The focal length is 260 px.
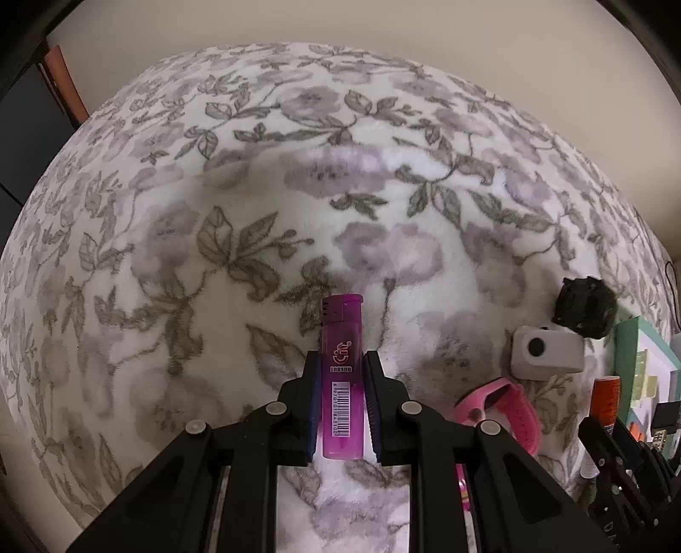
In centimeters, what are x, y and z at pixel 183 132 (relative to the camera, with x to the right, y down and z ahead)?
(-16.0, -16.4, 19.5)

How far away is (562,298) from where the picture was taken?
0.140 m

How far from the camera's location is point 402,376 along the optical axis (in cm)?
13.4

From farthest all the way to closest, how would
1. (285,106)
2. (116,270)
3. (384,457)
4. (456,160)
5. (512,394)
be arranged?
(285,106), (456,160), (116,270), (512,394), (384,457)

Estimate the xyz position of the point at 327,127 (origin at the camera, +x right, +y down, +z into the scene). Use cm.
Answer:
(-1.0, -14.2, 19.3)

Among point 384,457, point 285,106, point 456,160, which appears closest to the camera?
point 384,457

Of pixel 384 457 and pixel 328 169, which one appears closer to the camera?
pixel 384 457

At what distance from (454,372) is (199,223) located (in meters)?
0.190

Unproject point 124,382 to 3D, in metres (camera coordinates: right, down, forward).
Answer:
(-0.144, 0.060, 0.123)

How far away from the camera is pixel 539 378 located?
0.124m

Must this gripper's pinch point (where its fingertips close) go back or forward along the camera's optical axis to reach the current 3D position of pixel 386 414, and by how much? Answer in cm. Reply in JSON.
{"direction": "back", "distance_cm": 5.5}

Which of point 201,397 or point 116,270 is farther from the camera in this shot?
point 116,270

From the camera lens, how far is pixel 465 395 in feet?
0.430

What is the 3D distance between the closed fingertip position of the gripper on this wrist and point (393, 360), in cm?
3.1

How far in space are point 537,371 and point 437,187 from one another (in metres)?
0.142

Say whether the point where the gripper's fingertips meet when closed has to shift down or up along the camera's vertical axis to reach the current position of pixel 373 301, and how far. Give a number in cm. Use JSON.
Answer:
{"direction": "up", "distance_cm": 3.0}

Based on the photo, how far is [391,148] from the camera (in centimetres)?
18.3

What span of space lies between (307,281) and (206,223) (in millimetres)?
84

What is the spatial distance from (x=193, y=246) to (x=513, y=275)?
221 millimetres

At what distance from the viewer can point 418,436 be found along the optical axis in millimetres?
64

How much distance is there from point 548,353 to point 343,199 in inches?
6.11

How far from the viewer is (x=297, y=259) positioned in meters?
0.153

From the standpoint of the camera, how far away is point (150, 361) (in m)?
0.129

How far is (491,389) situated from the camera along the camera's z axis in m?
0.111

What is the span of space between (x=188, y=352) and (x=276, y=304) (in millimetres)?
62

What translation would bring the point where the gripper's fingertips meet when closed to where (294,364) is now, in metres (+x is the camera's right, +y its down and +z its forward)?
(-0.024, 0.004, 0.004)

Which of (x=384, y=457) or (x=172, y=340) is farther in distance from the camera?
(x=172, y=340)
